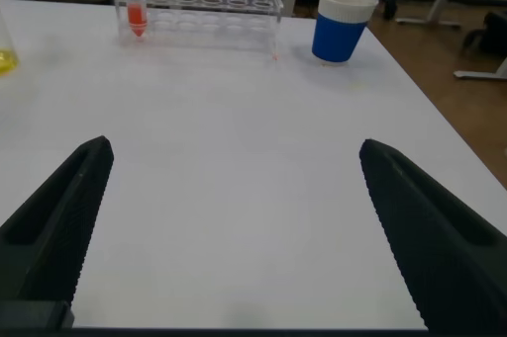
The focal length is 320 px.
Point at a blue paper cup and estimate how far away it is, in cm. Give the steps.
Position in the image: (346, 5)
Edges: (316, 23), (362, 30)
Apparent span = √((362 - 316)² + (30 - 23)²) = 47 px
Actual span ≈ 6.4 cm
Distance from the camera = focal length · actual span / apparent span = 320 · 6.4 / 47 = 43.6 cm
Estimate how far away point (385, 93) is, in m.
0.443
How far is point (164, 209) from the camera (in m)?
0.282
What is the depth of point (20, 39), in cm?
49.8
